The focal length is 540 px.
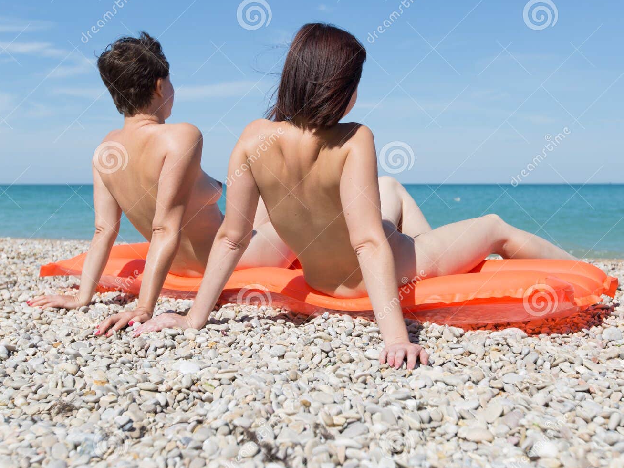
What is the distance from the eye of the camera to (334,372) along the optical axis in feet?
9.03

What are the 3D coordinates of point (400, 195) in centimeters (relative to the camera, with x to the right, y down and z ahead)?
(76, -33, 462)

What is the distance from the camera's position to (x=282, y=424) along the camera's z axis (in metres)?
2.22

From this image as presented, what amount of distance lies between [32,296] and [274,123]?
3.05 metres

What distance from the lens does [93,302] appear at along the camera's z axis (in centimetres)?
455

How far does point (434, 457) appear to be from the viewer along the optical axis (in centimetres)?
202

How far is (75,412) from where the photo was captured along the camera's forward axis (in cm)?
247

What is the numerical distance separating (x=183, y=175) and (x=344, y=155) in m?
1.27

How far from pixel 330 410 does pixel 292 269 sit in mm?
2515

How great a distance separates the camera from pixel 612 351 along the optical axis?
3.15 metres

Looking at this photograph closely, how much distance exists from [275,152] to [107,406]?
1587 millimetres

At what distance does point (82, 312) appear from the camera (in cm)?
420

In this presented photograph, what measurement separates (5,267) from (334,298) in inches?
202

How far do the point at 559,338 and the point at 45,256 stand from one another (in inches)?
295

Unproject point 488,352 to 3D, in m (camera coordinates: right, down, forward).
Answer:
(1.02, 0.69, 3.10)

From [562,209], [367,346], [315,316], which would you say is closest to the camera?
[367,346]

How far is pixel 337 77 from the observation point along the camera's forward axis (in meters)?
2.91

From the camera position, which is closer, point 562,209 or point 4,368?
point 4,368

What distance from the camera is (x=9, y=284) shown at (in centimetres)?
553

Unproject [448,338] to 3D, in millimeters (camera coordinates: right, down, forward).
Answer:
(855, 659, 3370)

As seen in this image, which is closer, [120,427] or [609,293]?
[120,427]

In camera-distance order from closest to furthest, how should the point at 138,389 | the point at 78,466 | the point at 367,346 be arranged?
1. the point at 78,466
2. the point at 138,389
3. the point at 367,346

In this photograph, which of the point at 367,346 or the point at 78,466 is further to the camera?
the point at 367,346
